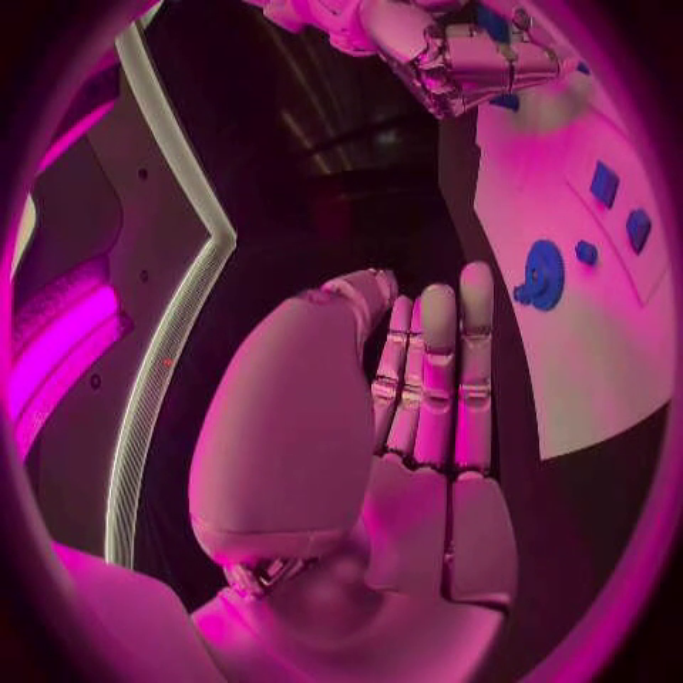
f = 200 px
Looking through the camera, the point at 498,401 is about 27.9 cm away.
